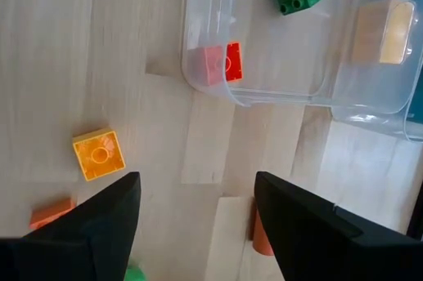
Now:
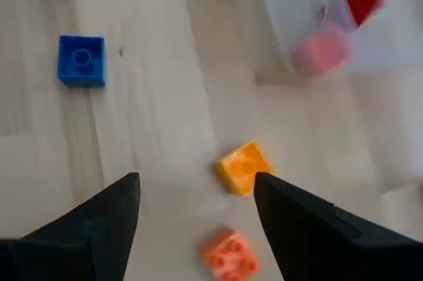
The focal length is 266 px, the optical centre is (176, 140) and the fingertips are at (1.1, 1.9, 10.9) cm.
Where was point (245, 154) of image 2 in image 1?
[102, 141]
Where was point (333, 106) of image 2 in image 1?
[211, 116]
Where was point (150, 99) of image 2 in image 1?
[16, 50]
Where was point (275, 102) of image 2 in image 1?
[157, 95]
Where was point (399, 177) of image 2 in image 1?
[238, 187]
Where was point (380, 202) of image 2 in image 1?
[217, 204]
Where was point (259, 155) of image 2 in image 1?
[115, 146]
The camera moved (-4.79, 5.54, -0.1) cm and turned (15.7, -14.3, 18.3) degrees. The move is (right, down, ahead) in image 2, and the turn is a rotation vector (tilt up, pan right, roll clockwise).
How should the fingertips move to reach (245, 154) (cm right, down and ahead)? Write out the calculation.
Match in image 1: (102, 141)
Lens distortion: small
Corrected for the turn = (102, 141) rotated by (-15.7, 14.3, -18.3) degrees = (184, 227)
Disparity in y = 227 - 154 = 73 px
Pixels from centre = 227 - 140 = 87 px
Depth = (focal length · move down - pixels from centre · move ahead) / disparity = (266 · 5.54 - 87 · (-0.1)) / 73 = (1473.64 - (-8.7)) / 73 = 1482.34 / 73 = 20.3 cm
Right of the camera = (x - centre x) · depth / focal length = (245 - 176) · 20.3 / 266 = 5.3 cm
Down from the camera = (y - centre y) · depth / focal length = (154 - 140) · 20.3 / 266 = 1.1 cm
From the fingertips = (right, down, depth) - fingertips = (5.3, 1.1, 20.3) - (1.1, 1.9, 10.9) = (4.2, -0.8, 9.4) cm
Between the fingers? no
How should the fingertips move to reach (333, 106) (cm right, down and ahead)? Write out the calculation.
Match in image 1: (211, 116)
Lens distortion: small
Corrected for the turn = (211, 116) rotated by (-15.7, 14.3, -18.3) degrees = (284, 168)
Disparity in y = 168 - 106 = 62 px
Pixels from centre = 168 - 140 = 28 px
Depth = (focal length · move down - pixels from centre · move ahead) / disparity = (266 · 5.54 - 28 · (-0.1)) / 62 = (1473.64 - (-2.8)) / 62 = 1476.44 / 62 = 23.8 cm
Right of the camera = (x - centre x) · depth / focal length = (333 - 176) · 23.8 / 266 = 14.0 cm
Down from the camera = (y - centre y) · depth / focal length = (106 - 140) · 23.8 / 266 = -3.0 cm
From the fingertips = (right, down, depth) - fingertips = (14.0, -3.0, 23.8) - (1.1, 1.9, 10.9) = (12.9, -4.9, 12.9) cm
Between the fingers? no
